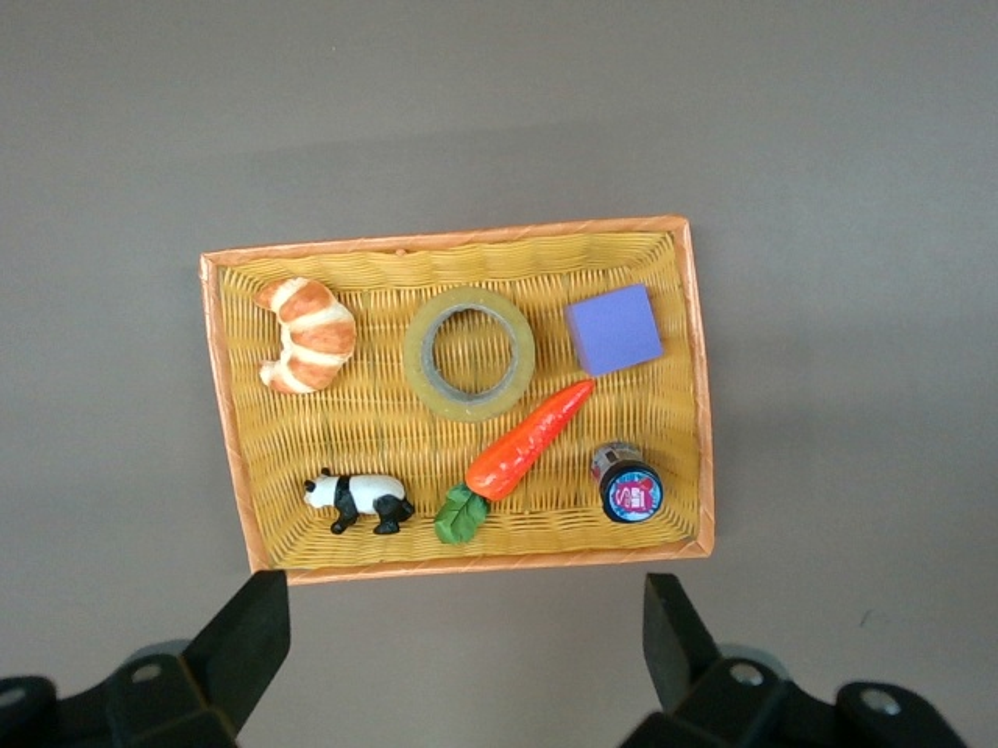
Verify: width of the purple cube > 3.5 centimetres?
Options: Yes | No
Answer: Yes
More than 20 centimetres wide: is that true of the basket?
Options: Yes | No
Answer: Yes
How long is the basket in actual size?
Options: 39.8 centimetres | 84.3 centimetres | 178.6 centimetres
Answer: 39.8 centimetres
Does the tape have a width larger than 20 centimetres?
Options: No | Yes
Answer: No
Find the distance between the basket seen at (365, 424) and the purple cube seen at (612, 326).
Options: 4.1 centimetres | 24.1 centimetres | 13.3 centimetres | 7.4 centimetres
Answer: 24.1 centimetres
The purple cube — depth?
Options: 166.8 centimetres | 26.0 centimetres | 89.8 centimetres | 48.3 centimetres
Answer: 48.3 centimetres
